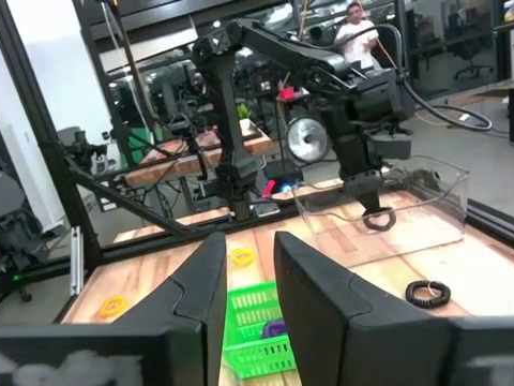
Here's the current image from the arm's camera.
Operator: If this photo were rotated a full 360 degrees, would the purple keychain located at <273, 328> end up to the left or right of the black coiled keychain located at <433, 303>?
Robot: Left.
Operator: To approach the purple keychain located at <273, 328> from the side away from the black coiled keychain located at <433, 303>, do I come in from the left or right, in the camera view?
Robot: Left.
